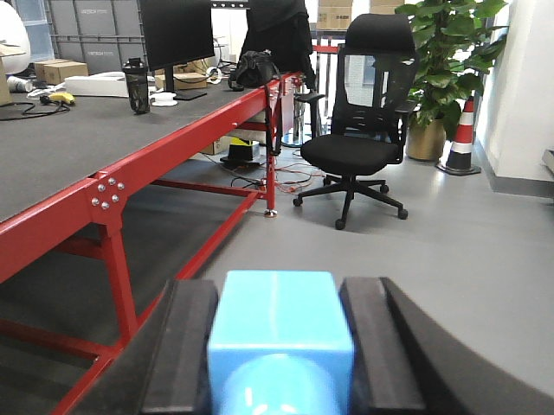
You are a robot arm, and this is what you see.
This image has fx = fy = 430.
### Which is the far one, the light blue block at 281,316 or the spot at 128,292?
the spot at 128,292

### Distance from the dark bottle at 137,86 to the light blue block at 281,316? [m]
approx. 1.6 m

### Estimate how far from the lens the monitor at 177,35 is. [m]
approx. 1.8 m

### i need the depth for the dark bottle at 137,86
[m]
approx. 1.5 m

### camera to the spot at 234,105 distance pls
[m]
approx. 1.8 m

